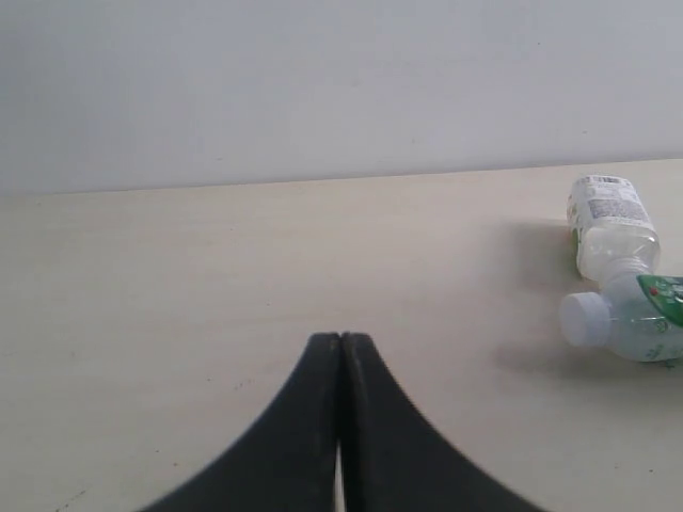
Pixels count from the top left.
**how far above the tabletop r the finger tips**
Around 20.0 cm

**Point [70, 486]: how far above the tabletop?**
Around 0.0 cm

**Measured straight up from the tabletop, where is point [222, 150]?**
Around 4.4 cm

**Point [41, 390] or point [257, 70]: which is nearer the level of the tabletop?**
Point [41, 390]

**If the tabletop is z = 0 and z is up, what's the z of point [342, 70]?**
Around 13.9 cm

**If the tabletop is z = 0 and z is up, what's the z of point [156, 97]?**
Around 11.6 cm

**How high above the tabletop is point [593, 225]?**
Around 5.5 cm

